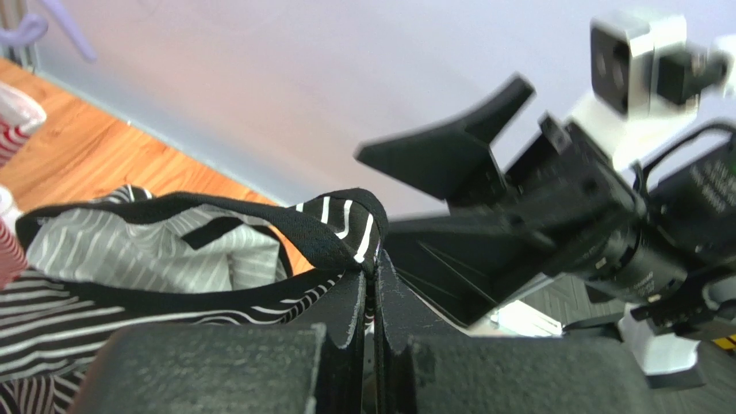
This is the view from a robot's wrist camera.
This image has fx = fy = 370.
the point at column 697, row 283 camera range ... 9.0 in.
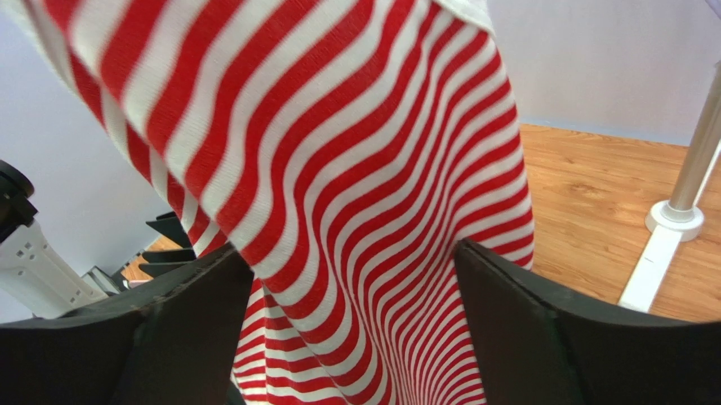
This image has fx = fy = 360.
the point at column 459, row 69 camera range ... 5.1 in.
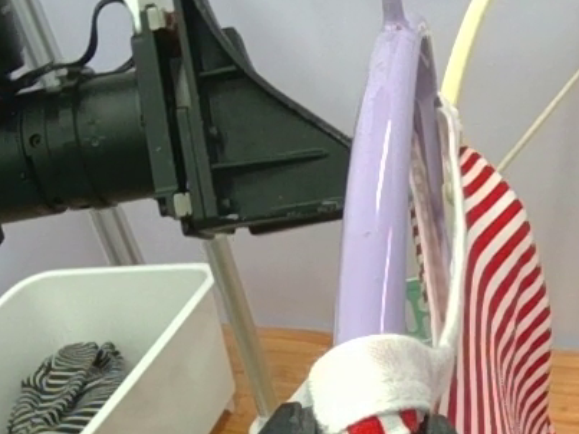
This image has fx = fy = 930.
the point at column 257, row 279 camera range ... 46.8 in.
